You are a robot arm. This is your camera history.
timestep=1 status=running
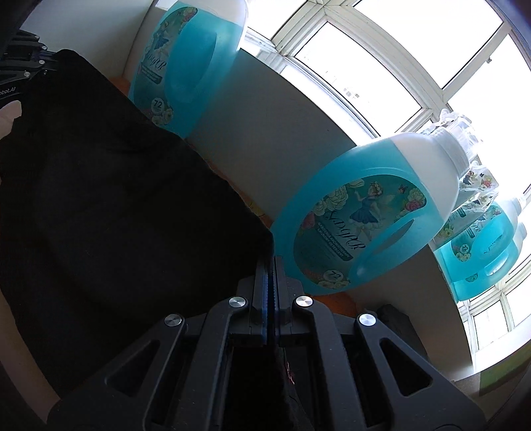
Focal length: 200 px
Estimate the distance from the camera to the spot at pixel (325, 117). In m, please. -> Maybe 0.236 m.
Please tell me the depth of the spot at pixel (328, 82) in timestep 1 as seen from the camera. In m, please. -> It's roughly 0.779 m from the lens.
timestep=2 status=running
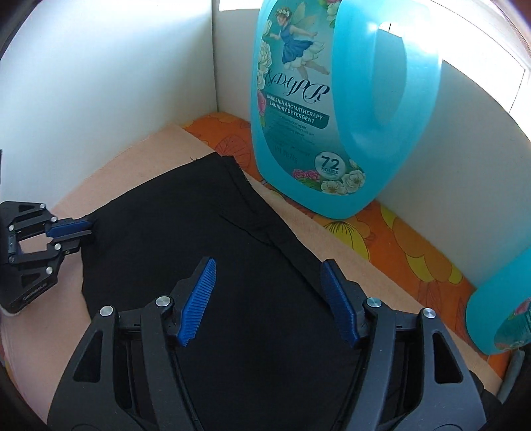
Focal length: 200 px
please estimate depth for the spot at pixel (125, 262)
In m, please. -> I'd estimate 0.169 m.
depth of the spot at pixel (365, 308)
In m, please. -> About 0.069 m.
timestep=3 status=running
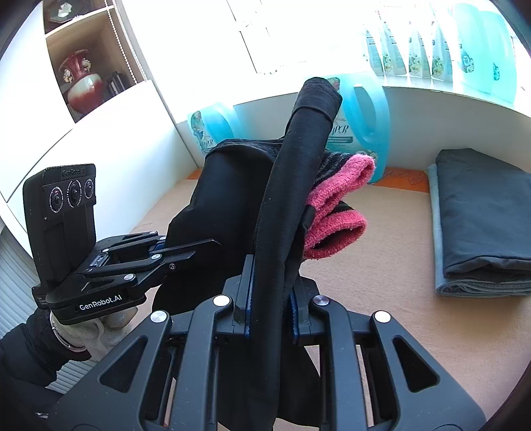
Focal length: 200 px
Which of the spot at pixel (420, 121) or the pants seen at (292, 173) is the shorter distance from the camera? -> Should be the pants seen at (292, 173).
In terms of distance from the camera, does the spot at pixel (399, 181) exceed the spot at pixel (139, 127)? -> no
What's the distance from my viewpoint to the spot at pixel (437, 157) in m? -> Somewhere near 0.282 m.
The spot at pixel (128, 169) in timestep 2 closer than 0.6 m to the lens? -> yes
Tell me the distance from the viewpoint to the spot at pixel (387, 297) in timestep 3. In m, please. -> Maybe 0.207 m.
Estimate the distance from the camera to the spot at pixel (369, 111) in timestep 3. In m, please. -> Roughly 0.285 m from the viewpoint.
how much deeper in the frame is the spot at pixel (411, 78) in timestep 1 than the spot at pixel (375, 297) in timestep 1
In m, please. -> About 0.242 m.
